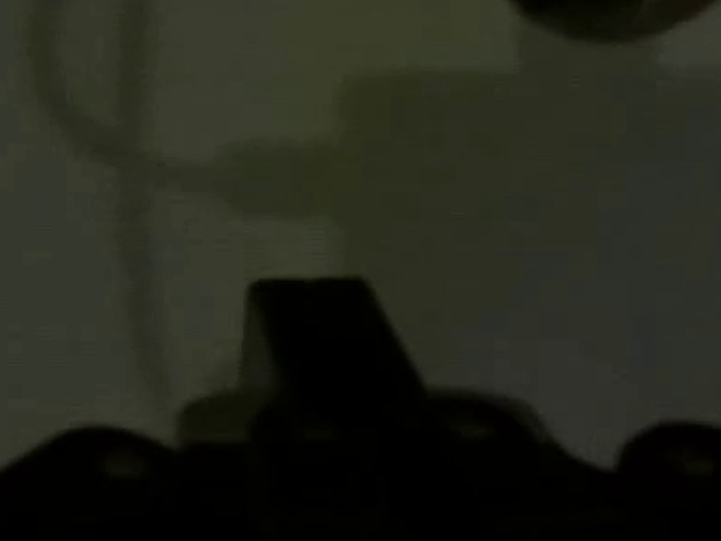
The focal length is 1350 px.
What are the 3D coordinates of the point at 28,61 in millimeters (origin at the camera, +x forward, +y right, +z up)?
(295, -74, 47)

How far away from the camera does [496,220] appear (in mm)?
294

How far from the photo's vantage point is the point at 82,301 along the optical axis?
28.5 cm

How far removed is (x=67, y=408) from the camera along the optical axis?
0.923 feet

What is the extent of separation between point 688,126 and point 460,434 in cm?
18.4

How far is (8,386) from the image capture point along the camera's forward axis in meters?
0.281

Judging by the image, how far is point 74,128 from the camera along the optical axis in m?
0.292

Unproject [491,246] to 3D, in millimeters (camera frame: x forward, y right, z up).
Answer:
(293, 26, 5)

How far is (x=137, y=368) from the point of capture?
0.284 metres

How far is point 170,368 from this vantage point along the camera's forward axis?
28.5 centimetres

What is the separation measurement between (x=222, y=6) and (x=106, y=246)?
60 millimetres

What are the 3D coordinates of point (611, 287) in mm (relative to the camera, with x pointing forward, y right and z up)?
(293, 49, -3)

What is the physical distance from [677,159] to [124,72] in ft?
0.384

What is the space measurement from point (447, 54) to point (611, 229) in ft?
0.164

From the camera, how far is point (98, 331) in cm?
28.4

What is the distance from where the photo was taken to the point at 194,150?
29.3 centimetres

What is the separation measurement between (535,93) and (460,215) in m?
0.031
